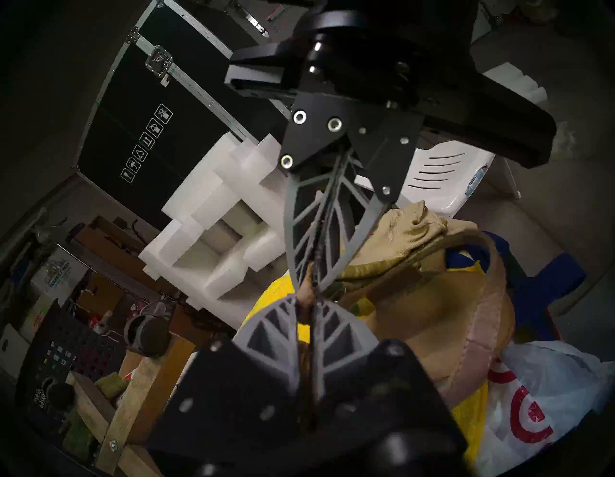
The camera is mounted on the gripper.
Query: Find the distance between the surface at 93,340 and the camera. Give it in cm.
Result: 49.1
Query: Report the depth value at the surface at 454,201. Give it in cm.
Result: 79.0
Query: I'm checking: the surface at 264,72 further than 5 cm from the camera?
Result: yes
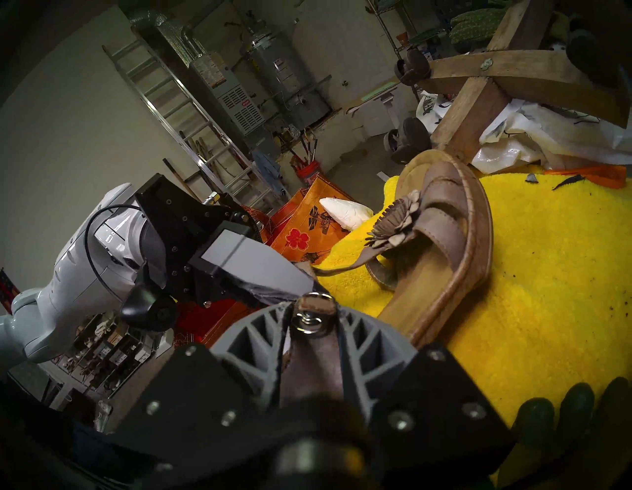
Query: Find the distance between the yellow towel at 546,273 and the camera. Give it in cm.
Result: 12.9
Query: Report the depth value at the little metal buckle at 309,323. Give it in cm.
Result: 10.7
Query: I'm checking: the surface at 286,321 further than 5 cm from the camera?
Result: yes
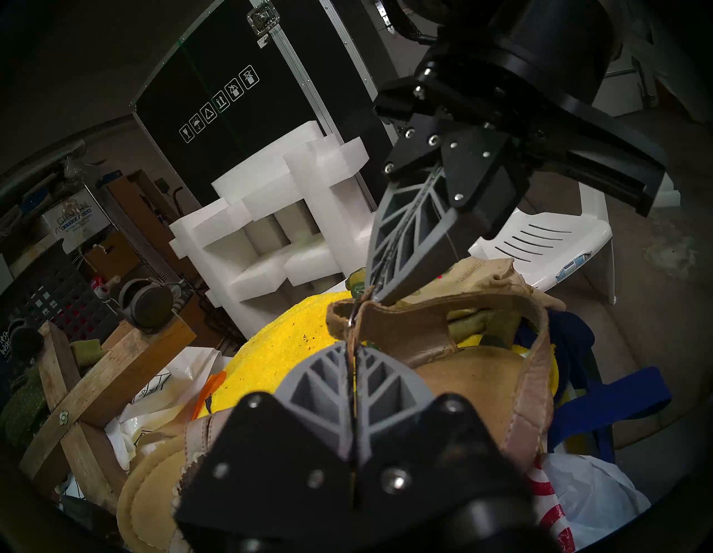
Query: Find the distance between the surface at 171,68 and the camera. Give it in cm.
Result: 95.1
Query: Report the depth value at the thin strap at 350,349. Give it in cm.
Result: 11.1
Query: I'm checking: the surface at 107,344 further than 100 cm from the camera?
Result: no
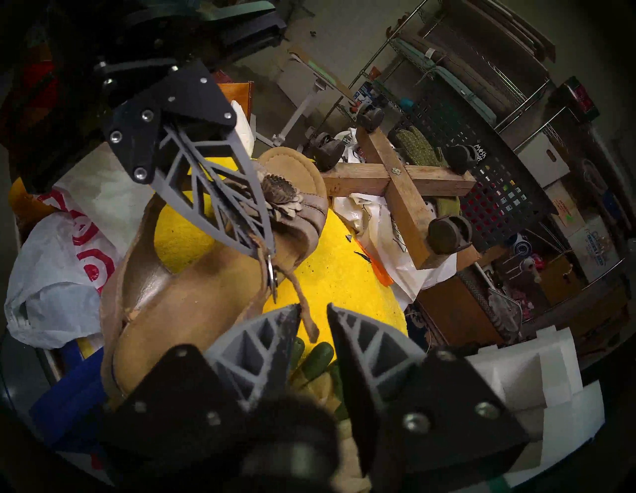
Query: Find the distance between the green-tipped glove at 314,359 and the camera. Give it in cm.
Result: 18.1
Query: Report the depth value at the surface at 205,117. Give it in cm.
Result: 9.2
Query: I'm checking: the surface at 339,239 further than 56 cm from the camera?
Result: no
